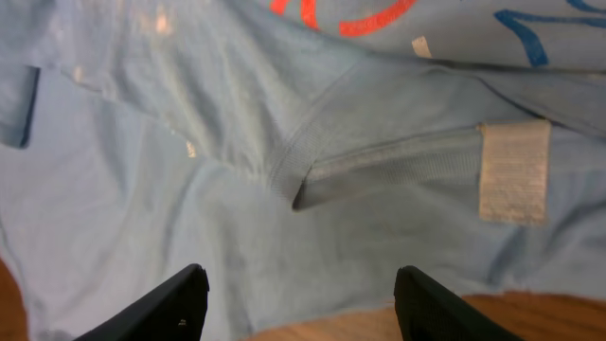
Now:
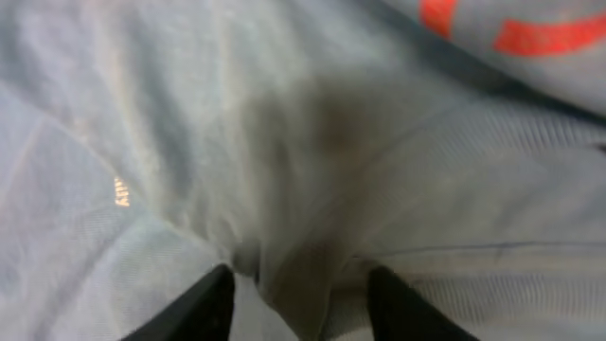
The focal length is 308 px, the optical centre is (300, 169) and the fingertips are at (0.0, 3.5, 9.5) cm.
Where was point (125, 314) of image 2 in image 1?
[207, 217]
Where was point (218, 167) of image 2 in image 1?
[234, 126]
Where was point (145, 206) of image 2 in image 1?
[203, 154]
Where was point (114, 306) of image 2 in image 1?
[200, 213]
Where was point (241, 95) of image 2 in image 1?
[238, 83]
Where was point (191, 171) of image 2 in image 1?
[222, 131]
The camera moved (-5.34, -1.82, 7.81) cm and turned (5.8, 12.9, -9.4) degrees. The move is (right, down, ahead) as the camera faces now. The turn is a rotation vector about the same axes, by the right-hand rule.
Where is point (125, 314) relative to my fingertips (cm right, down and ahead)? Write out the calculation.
Match in image 1: (207, 217)
Lens distortion: small
Corrected for the turn = (207, 217) rotated by (-5.8, -12.9, 9.4) degrees = (111, 232)
Disparity in y = 232 - 314 = -82 px
Pixels from centre = 232 - 169 = 63 px
Depth = (focal length * move down - pixels from centre * move ahead) / disparity = (308 * (-1.82) - 63 * 7.81) / (-82) = (-560.56 - 492.03) / (-82) = -1052.59 / (-82) = 12.8 cm
Right of the camera = (x - centre x) * depth / focal length = (125 - 300) * 12.8 / 308 = -7.3 cm
Down from the camera = (y - centre y) * depth / focal length = (314 - 169) * 12.8 / 308 = 6.0 cm
From the fingertips = (right, down, depth) - fingertips = (-7.3, 6.0, 12.8) - (0.0, 3.5, 9.5) = (-7.3, 2.5, 3.3) cm
Would closing now pinch that exact spot? no
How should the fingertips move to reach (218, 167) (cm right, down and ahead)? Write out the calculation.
Match in image 1: (234, 126)
Lens distortion: small
Corrected for the turn = (234, 126) rotated by (-5.8, -12.9, 9.4) degrees = (164, 139)
Disparity in x = 164 - 218 = -54 px
Pixels from centre = 164 - 300 = -136 px
Depth = (focal length * move right - pixels from centre * move ahead) / disparity = (308 * (-5.34) - (-136) * 7.81) / (-54) = (-1644.72 - (-1062.16)) / (-54) = -582.56 / (-54) = 10.8 cm
Right of the camera = (x - centre x) * depth / focal length = (218 - 300) * 10.8 / 308 = -2.9 cm
Down from the camera = (y - centre y) * depth / focal length = (167 - 169) * 10.8 / 308 = -0.1 cm
From the fingertips = (right, down, depth) - fingertips = (-2.9, -0.1, 10.8) - (0.0, 3.5, 9.5) = (-2.9, -3.6, 1.3) cm
Would closing now pinch that exact spot? no
